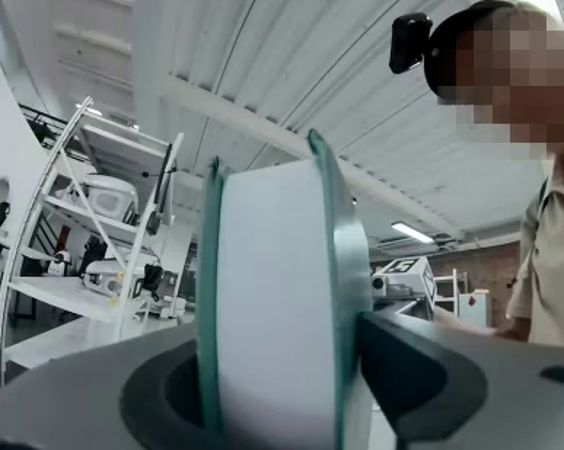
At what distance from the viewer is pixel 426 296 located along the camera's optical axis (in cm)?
29.4

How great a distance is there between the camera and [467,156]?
2.01 meters

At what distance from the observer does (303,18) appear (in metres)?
1.13

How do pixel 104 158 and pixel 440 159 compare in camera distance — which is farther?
pixel 440 159

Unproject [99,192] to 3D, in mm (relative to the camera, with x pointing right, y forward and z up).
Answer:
(-1032, 1056, 157)

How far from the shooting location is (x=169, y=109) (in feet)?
7.36

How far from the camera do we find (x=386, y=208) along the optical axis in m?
3.64

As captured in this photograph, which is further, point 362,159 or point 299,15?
point 362,159

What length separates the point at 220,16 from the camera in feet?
3.88

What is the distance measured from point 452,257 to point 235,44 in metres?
5.62

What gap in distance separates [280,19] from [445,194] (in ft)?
10.66

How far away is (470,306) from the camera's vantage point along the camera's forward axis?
3.33 m

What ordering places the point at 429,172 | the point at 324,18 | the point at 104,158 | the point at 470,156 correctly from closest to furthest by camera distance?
the point at 324,18 → the point at 104,158 → the point at 470,156 → the point at 429,172

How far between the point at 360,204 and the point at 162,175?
3.28 meters

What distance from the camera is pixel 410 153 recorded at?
2232mm

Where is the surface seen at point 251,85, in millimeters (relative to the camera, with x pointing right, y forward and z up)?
(-303, 1784, 1280)

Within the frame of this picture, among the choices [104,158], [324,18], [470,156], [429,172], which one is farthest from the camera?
[429,172]

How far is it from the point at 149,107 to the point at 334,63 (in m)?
1.83

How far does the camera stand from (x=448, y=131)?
1765mm

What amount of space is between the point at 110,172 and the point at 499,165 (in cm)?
413.4

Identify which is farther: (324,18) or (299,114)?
(299,114)

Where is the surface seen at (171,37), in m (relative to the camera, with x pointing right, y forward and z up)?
(-0.966, 1.362, 1.529)

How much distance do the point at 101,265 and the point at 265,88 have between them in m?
1.97
